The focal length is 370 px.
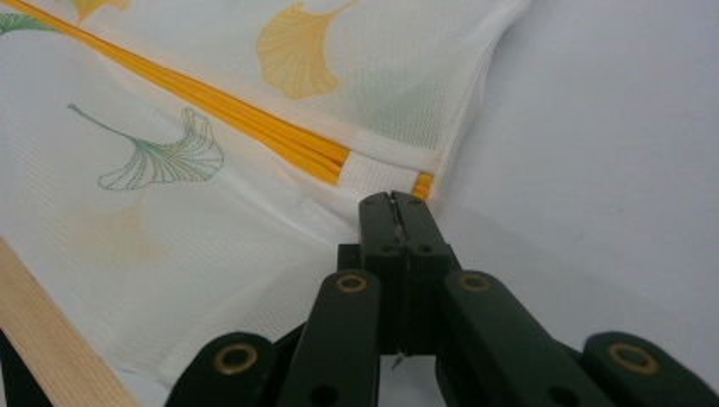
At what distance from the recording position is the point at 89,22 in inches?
7.38

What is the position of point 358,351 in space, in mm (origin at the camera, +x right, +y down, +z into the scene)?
(0, 21, 52)

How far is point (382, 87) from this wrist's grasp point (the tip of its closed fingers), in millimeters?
42

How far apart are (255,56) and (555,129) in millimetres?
112

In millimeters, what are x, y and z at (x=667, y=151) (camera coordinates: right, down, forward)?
(86, -14, 102)

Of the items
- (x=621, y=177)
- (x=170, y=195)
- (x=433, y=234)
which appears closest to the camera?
(x=433, y=234)

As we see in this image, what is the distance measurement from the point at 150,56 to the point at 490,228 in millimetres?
162

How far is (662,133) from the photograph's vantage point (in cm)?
10.4

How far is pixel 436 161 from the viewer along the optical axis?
0.098 meters

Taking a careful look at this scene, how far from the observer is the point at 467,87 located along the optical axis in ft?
0.339

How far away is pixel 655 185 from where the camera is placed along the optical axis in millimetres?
99

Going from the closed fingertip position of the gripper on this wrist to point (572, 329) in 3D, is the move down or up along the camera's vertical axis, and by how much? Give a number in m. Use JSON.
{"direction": "down", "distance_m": 0.025}

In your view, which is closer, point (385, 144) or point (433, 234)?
point (433, 234)

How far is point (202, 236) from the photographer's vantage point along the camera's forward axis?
111mm

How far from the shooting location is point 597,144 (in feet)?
0.350

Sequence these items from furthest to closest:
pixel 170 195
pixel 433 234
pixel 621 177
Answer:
pixel 170 195 > pixel 621 177 > pixel 433 234

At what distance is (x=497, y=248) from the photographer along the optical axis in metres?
0.101

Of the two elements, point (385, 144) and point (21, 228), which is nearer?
point (385, 144)

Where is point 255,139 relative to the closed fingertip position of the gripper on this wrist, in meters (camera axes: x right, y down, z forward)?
(-0.043, -0.028, 0.011)

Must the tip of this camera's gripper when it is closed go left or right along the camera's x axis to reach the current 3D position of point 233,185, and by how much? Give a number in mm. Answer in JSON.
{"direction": "left", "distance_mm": 48}

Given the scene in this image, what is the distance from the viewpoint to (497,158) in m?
0.111

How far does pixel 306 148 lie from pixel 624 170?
9.2cm

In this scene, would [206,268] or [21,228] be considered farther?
[21,228]

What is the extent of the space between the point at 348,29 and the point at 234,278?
0.093 metres

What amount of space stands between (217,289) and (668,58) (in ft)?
0.494

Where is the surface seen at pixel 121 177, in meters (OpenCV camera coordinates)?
(-0.088, -0.010, 0.136)

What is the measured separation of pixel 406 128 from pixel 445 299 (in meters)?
0.055
